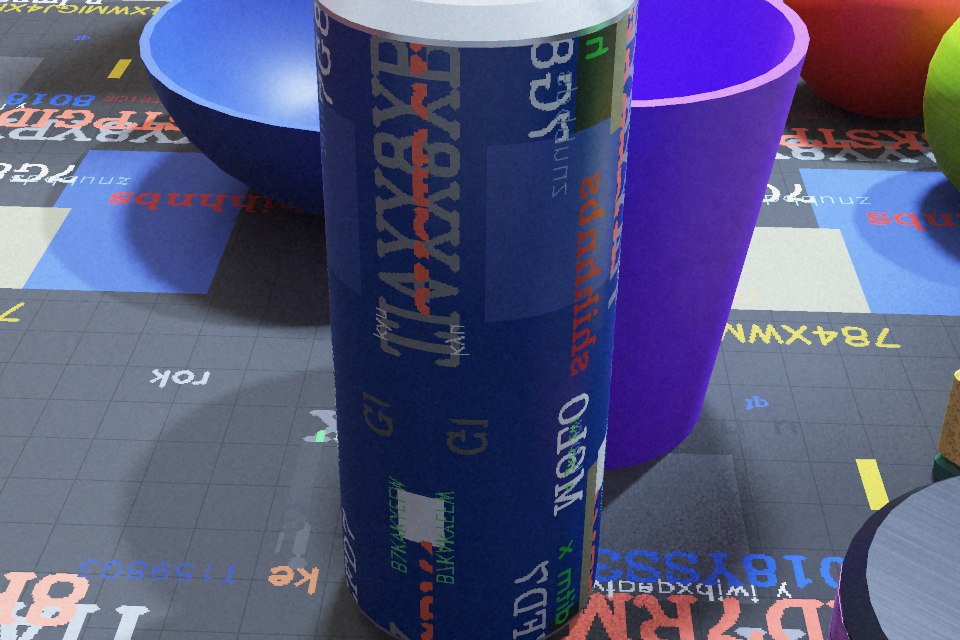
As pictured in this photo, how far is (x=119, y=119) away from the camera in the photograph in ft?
1.619

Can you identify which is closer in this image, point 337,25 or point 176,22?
point 337,25

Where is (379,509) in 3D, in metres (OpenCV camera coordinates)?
(-0.019, 0.035, 0.260)

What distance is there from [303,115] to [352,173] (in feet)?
0.858

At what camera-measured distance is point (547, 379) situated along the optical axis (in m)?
0.241

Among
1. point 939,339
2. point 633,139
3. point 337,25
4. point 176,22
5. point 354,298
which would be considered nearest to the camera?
point 337,25

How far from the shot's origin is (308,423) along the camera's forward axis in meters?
0.342

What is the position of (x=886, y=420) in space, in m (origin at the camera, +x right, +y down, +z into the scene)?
(0.101, 0.025, 0.345)

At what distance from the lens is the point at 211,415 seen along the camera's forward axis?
344 millimetres

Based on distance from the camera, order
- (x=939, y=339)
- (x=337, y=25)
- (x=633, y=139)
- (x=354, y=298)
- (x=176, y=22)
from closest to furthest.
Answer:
(x=337, y=25), (x=354, y=298), (x=633, y=139), (x=939, y=339), (x=176, y=22)

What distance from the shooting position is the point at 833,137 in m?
0.486

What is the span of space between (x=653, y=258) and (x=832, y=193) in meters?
0.182

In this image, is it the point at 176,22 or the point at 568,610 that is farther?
the point at 176,22

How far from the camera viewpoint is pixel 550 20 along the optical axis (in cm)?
20.7

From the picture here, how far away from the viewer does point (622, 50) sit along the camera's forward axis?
22.0 cm

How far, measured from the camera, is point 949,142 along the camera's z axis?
0.414m

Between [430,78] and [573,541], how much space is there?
102 millimetres

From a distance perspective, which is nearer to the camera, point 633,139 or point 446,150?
point 446,150

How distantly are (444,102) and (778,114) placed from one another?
10.2cm

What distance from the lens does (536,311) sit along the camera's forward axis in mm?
232

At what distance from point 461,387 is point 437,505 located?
0.089ft

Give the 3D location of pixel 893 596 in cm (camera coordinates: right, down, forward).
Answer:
(7.2, 4.8, 24.2)

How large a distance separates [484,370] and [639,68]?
13.6cm
